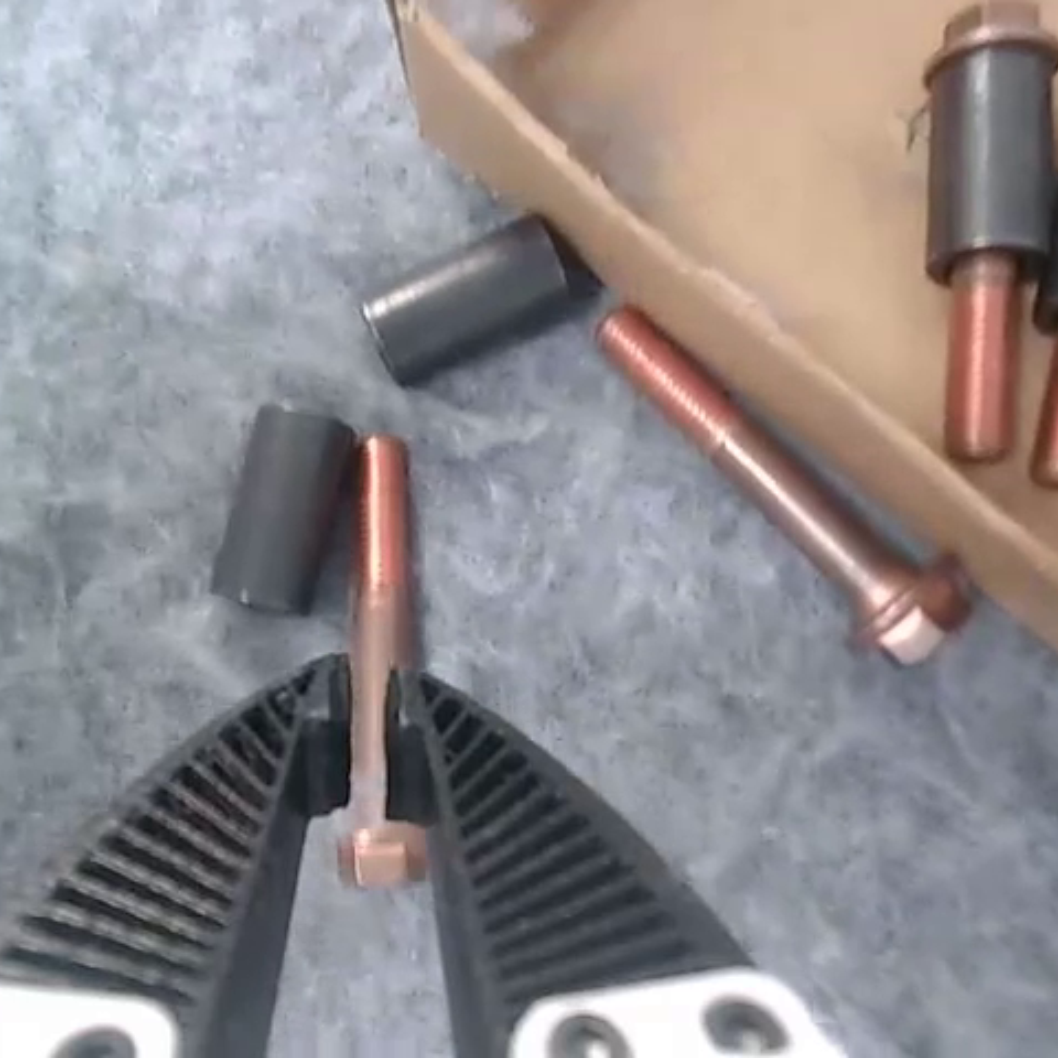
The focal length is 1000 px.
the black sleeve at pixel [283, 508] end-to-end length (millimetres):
37
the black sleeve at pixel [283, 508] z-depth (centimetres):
18
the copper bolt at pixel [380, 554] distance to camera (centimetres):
18
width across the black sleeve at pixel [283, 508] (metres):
0.02
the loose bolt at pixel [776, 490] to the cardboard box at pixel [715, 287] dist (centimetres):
4
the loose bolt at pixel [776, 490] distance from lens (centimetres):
17
